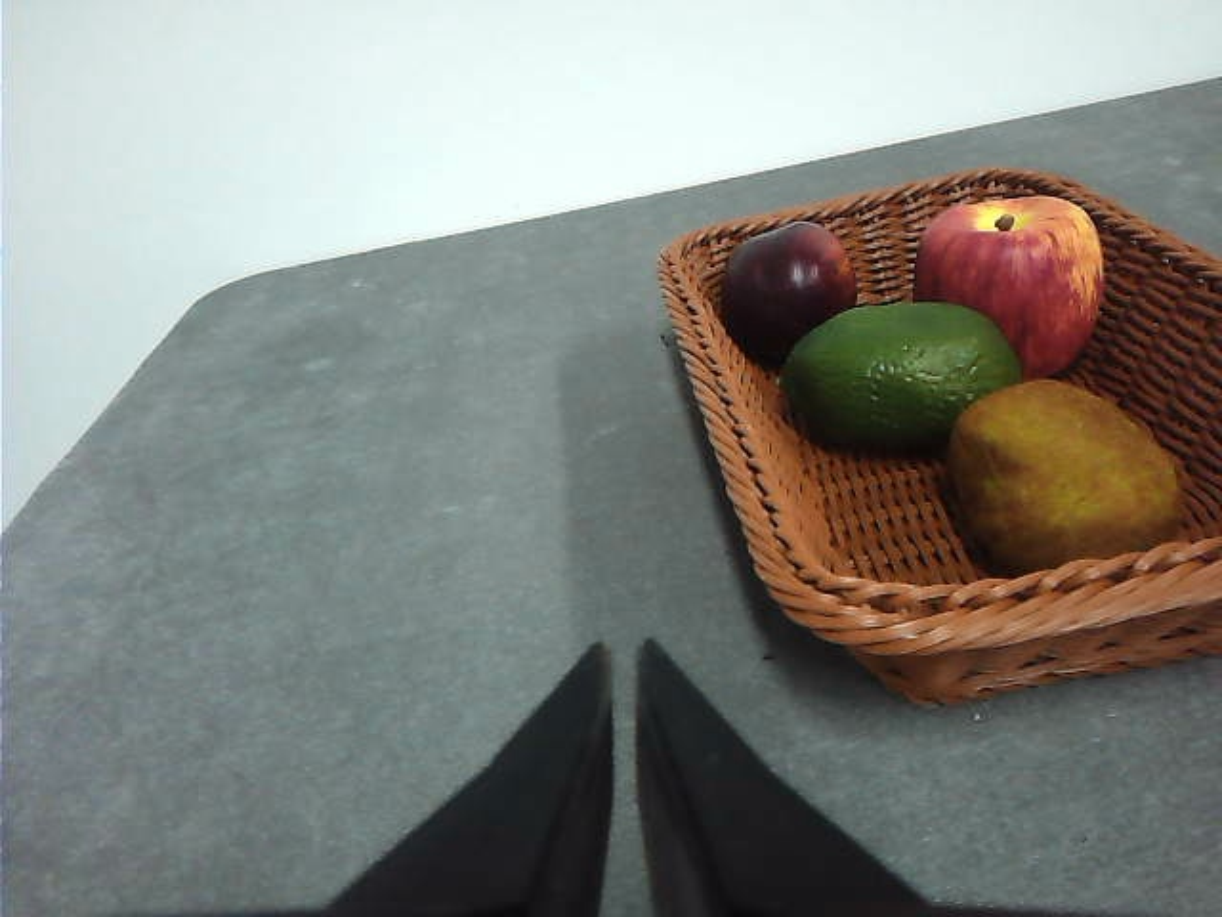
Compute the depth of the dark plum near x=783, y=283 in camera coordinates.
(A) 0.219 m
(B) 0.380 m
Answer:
B
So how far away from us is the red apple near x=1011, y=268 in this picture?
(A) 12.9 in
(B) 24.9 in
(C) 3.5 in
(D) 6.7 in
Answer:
A
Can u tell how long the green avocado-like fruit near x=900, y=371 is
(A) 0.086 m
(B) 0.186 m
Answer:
A
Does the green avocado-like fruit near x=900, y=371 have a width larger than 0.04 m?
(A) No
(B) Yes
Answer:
B
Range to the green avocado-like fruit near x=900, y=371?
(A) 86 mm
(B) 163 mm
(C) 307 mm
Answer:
C
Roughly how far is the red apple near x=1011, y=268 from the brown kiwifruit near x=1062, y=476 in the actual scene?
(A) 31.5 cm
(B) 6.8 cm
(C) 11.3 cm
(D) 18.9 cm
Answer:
C
